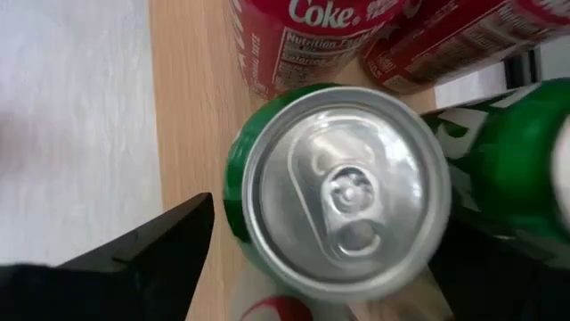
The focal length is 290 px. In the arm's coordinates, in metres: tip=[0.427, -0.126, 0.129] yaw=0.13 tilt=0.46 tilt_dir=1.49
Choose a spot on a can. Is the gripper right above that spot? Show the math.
Can: at (337, 185)
Spot straight below the gripper: (311, 210)
Error right in the image ≈ -0.001 m
Error up in the image ≈ 0.009 m
Image right, in the arm's axes = (cos(yaw), sin(yaw)) = (cos(0.13), sin(0.13)) = (0.992, 0.130)
Image up, in the arm's axes = (-sin(yaw), cos(yaw)) = (-0.130, 0.992)
Move = error right · image right + error up · image up = -0.001 · (0.992, 0.130) + 0.009 · (-0.130, 0.992) = (-0.002, 0.009) m
Target = tip + move = (0.427, -0.126) + (-0.002, 0.009) = (0.425, -0.117) m
Distance to move = √((-0.002)² + 0.009²) = 0.009 m
Lined up (within 0.02 m)? 0.009 < 0.02, so yes
